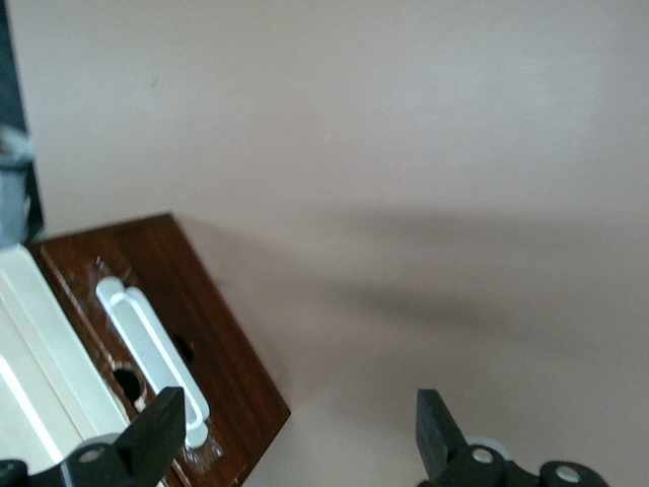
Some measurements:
In the comparison between the cream cabinet @ (31, 344) and the drawer @ (219, 341), the closer to the camera is the cream cabinet.
From the look of it, the white handle @ (153, 350) is 16.7 inches from the camera.
Seen from the camera, pixel (444, 255) lies further off than pixel (613, 193) by about 3.0 inches.
The camera depth at pixel (563, 276) is 16.3 inches.
Pixel (556, 421) lies at roughly 18.2 inches from the camera.
